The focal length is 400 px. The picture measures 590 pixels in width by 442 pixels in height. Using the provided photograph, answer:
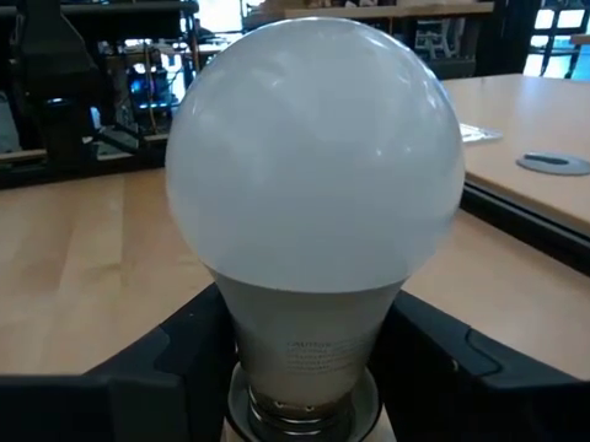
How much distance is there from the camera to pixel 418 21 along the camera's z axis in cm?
236.4

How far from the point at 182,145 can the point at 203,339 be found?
3.4 cm

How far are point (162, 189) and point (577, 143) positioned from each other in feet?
1.758

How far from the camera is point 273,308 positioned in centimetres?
6.7

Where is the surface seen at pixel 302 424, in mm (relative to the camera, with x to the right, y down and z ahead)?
(2, 48, 94)

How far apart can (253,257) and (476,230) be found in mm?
320

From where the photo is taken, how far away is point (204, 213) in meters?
0.062

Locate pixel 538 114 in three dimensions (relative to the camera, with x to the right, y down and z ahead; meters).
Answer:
(0.419, -0.184, 0.726)

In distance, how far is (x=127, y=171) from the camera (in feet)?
1.623

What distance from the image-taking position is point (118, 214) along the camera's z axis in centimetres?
38.3

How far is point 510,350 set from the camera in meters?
0.069

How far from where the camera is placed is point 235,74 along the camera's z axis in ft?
0.203

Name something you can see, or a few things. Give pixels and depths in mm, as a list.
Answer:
- bulb (315,172): 57 mm

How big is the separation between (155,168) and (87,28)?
1.520 feet

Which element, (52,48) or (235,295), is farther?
(52,48)

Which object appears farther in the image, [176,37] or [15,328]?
[176,37]

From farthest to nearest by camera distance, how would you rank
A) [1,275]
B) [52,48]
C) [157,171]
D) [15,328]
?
1. [157,171]
2. [52,48]
3. [1,275]
4. [15,328]

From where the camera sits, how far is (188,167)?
0.206ft
